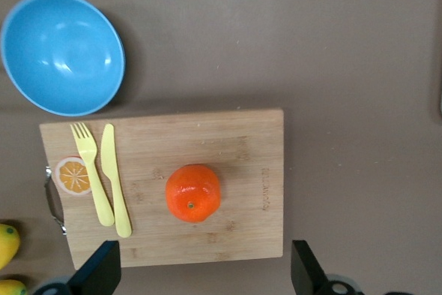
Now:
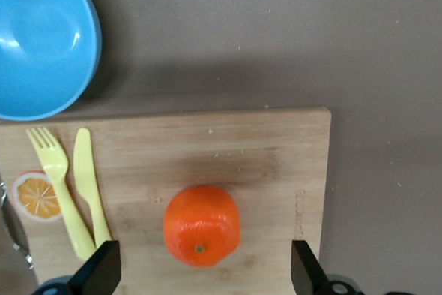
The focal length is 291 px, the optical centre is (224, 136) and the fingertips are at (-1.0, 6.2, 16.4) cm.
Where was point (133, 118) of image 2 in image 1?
[144, 117]
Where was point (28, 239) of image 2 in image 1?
[64, 210]
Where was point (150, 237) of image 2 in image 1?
[154, 207]
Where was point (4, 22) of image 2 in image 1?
[59, 53]
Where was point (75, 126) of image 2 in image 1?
[103, 123]
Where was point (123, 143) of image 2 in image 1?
[137, 135]
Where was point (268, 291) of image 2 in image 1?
[245, 252]
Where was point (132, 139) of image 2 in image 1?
[143, 132]
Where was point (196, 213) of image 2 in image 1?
[188, 181]
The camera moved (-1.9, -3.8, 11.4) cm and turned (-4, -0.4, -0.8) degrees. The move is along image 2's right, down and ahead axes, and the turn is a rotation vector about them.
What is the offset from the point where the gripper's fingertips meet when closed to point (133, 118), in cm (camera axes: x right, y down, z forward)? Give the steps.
In image 1: (144, 117)
Lens distortion: small
With the camera's turn undone = (144, 117) rotated by (4, 0.4, 0.8) degrees = (146, 95)
Parallax in y = 95 - 118 = -23 px
Pixels from centre = 95 - 136 = -41 px
Depth = (focal length * move down - pixels from centre * move ahead) / parallax = (291 * (-3.8) - (-41) * 11.4) / (-23) = (-1105.8 - (-467.4)) / (-23) = -638.4 / (-23) = 27.8 cm
Right of the camera = (x - centre x) * depth / focal length = (133 - 224) * 27.8 / 291 = -8.7 cm
Down from the camera = (y - centre y) * depth / focal length = (118 - 136) * 27.8 / 291 = -1.7 cm
From the fingertips = (right, down, depth) - fingertips = (-8.7, -1.7, 27.8) - (-1.0, 6.2, 16.4) = (-7.7, -7.9, 11.4) cm
Would closing now pinch that exact spot? no
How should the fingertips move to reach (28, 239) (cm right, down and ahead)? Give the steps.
In image 1: (64, 210)
Lens distortion: small
With the camera's turn undone = (64, 210) rotated by (4, 0.4, 0.8) degrees = (68, 186)
Parallax in y = 186 - 239 = -53 px
Pixels from centre = 186 - 136 = 50 px
Depth = (focal length * move down - pixels from centre * move ahead) / parallax = (291 * (-3.8) - 50 * 11.4) / (-53) = (-1105.8 - 570) / (-53) = -1675.8 / (-53) = 31.6 cm
Right of the camera: about -21.5 cm
Down from the camera: about 11.2 cm
From the fingertips = (right, down, depth) - fingertips = (-21.5, 11.2, 31.6) - (-1.0, 6.2, 16.4) = (-20.5, 5.0, 15.2) cm
Would closing now pinch that exact spot? no
